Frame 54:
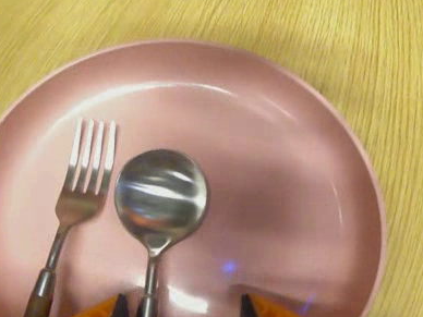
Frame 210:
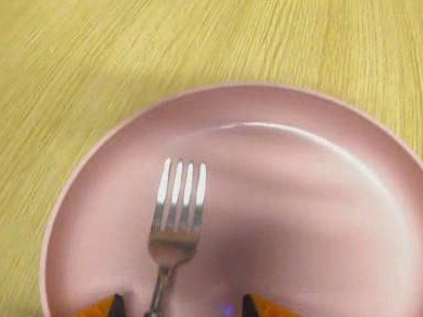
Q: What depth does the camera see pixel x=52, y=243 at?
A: approx. 0.151 m
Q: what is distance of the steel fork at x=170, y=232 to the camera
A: approx. 0.179 m
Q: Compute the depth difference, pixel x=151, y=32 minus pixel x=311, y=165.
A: approx. 0.072 m
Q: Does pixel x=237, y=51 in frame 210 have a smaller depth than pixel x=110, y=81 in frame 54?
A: no
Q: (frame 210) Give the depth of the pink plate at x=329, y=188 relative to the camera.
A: approx. 0.197 m
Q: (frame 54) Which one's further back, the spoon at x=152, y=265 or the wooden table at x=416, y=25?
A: the wooden table
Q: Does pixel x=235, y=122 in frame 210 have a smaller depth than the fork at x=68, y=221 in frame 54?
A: no
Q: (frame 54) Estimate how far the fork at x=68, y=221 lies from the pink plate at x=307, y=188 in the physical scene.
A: approx. 0.125 m
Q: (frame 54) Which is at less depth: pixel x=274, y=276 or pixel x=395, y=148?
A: pixel x=274, y=276
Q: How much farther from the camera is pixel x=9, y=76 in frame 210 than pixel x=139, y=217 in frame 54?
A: 0.077 m
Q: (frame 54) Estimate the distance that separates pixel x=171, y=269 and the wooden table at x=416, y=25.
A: approx. 0.280 m
